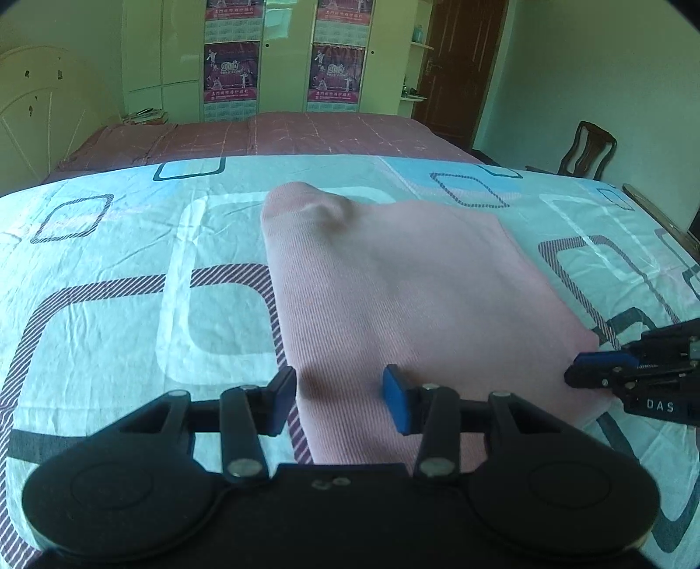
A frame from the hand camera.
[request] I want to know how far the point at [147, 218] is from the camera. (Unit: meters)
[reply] 0.312 meters
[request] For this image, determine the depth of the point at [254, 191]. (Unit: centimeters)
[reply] 37.2 centimeters
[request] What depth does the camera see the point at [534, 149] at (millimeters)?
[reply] 2381 millimeters
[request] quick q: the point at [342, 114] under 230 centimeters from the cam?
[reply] Yep
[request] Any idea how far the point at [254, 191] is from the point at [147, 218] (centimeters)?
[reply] 13.3 centimeters
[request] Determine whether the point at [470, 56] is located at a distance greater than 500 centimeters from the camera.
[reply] Nope
